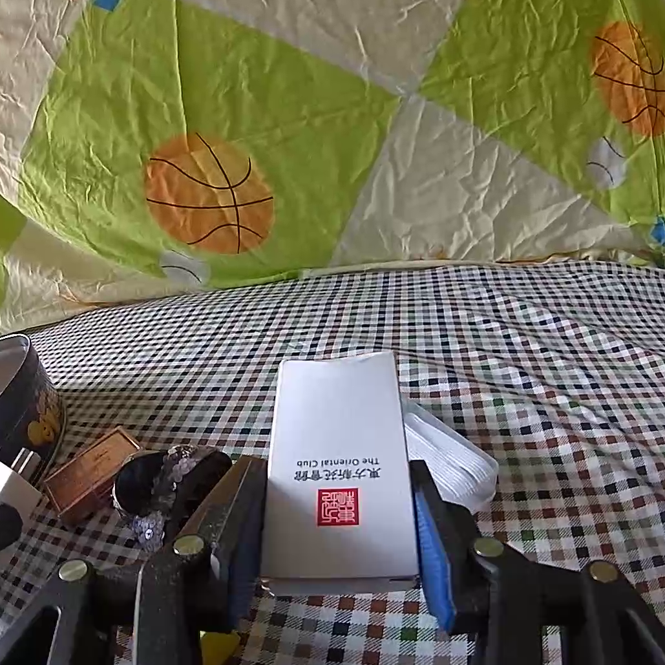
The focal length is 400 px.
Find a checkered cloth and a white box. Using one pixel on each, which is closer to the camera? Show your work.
Checkered cloth: pixel (645, 440), depth: about 18.8 cm
White box: pixel (339, 530), depth: about 9.6 cm
Comparison: 9.6 < 18.8
Answer: white box
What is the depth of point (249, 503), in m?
0.094
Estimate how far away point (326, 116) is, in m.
0.360
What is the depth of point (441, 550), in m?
0.076
